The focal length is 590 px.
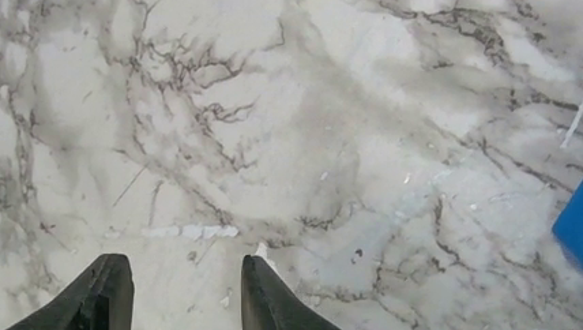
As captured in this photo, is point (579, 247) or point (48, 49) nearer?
point (579, 247)

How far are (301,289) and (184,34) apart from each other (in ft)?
0.564

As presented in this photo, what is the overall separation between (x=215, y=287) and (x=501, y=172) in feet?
0.425

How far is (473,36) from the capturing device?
0.849ft

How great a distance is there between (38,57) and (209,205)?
21.1cm

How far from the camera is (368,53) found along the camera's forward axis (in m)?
0.279

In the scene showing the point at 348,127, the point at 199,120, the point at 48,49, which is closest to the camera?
the point at 348,127

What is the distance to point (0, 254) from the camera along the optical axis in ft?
1.155

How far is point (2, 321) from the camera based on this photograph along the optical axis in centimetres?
32.9

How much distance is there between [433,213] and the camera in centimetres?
23.8

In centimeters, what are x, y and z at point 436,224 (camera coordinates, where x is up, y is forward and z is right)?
(-2.3, 23.6, 5.4)

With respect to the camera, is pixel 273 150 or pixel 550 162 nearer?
pixel 550 162

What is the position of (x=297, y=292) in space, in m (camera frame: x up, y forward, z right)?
(-0.054, 0.250, 0.002)

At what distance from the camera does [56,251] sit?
12.93 inches

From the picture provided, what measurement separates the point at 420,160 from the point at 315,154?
0.047 meters

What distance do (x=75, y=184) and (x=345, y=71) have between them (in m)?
0.173

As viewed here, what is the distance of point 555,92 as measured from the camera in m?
0.235

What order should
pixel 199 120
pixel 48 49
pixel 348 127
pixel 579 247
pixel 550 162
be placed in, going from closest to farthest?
pixel 579 247 → pixel 550 162 → pixel 348 127 → pixel 199 120 → pixel 48 49

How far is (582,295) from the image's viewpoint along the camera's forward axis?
0.674ft

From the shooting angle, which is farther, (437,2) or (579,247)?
(437,2)

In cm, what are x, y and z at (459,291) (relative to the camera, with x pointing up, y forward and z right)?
(-4.6, 22.3, 6.0)

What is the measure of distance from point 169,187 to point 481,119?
0.153 meters

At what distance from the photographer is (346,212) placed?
25.5 centimetres
